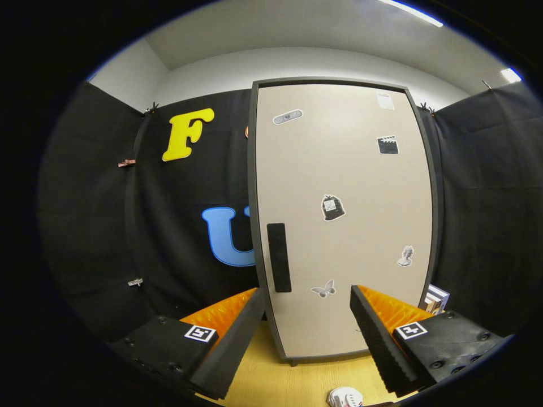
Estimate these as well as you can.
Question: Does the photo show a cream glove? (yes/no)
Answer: No.

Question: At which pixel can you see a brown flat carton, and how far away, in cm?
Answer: Not visible.

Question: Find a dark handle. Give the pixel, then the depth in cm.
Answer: [279, 257], 31.1 cm

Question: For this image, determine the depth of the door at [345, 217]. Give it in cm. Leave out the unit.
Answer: 29.4

